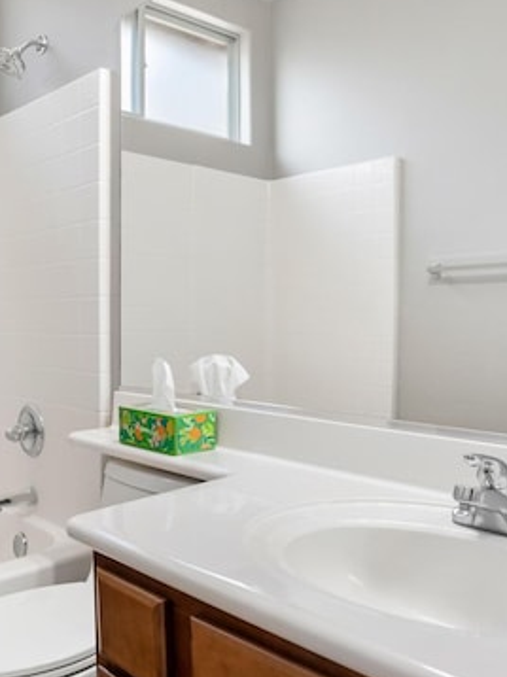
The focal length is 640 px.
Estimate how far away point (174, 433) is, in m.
1.48
